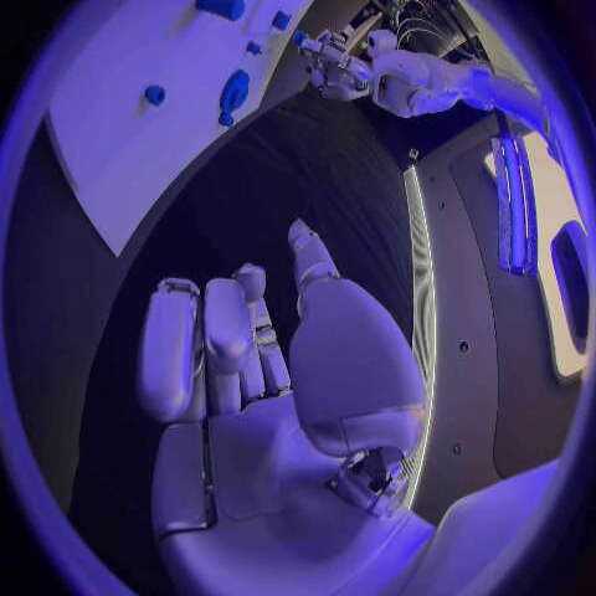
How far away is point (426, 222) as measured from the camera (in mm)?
1802

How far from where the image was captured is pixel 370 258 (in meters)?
1.22

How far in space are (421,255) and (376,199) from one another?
3.077ft

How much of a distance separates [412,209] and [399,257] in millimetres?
1104

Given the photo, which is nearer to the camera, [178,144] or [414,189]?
[178,144]

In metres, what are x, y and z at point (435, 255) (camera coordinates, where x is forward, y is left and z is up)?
(1.604, -1.738, 0.426)

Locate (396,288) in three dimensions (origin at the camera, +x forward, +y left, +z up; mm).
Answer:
(1451, -999, 75)

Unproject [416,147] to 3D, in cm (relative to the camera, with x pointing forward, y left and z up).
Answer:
(189.1, -202.9, 200.8)

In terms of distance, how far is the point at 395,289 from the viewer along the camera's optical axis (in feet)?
4.70

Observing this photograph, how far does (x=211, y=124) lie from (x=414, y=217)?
8.910 ft

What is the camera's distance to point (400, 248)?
164.5cm

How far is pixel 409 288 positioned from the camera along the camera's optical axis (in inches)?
65.82

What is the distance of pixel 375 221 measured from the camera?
4.438ft

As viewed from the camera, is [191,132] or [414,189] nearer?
[191,132]

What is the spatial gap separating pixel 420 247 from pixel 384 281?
1.09 m

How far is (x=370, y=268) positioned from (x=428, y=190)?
189.4 cm

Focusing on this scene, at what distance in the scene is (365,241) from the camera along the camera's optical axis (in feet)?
3.95

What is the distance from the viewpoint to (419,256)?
5.857ft

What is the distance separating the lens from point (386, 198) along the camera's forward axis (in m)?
1.62

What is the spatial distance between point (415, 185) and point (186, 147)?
3165 mm
